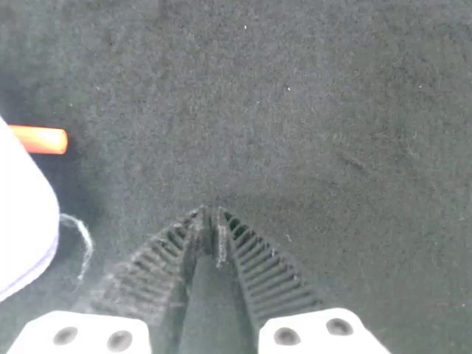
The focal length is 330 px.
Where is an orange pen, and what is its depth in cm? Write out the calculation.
Location: (38, 140)
Endpoints: (37, 152), (39, 127)
Apparent span = √((39 − 37)² + (152 − 127)²) = 25 px
Actual span ≈ 1.1 cm
Depth = focal length × actual span / apparent span = 330 × 1.1 / 25 = 14.5 cm
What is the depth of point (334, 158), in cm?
15.7
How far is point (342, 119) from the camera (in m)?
0.159
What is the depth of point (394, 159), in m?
0.160
